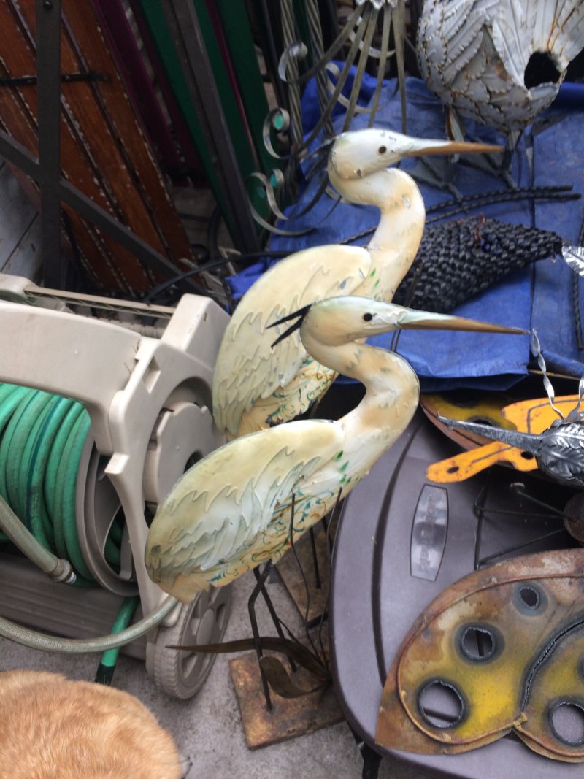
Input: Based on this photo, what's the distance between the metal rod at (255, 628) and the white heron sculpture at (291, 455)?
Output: 29.2 centimetres
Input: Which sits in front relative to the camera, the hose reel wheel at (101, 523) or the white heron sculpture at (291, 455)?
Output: the white heron sculpture
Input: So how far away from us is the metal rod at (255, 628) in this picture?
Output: 113.0 centimetres
